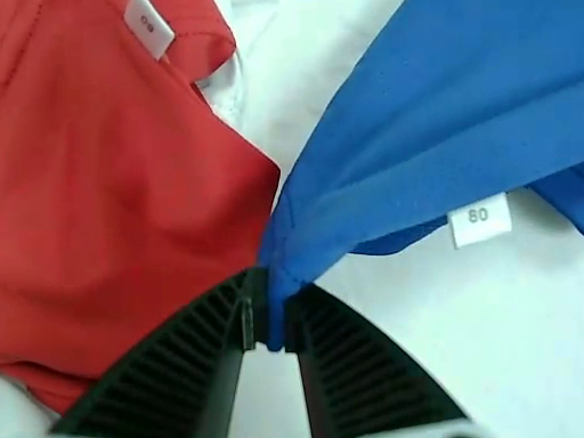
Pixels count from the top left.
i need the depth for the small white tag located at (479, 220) 12.3 cm
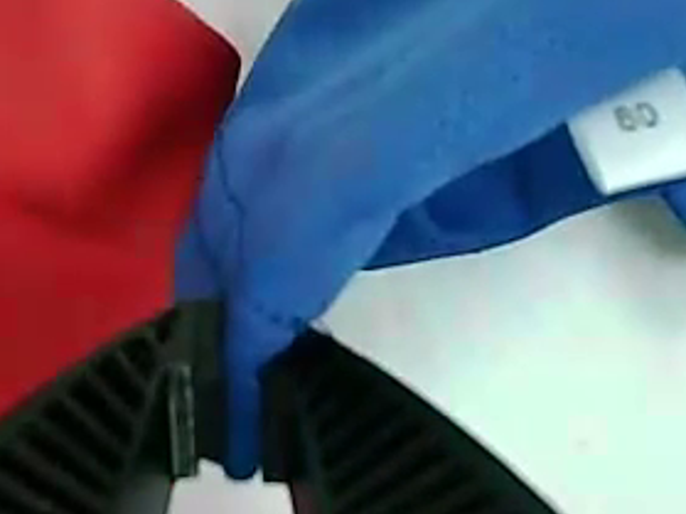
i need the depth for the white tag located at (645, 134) 12.8 cm
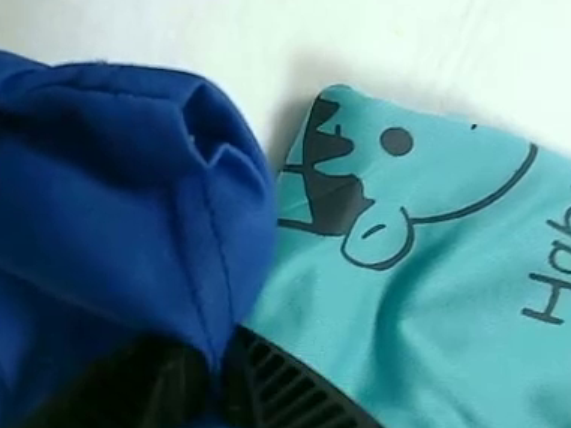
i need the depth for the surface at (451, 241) 23.7 cm
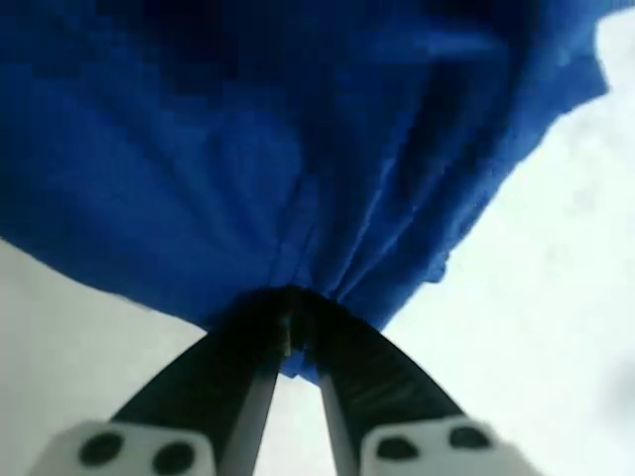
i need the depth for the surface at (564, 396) 13.0 cm
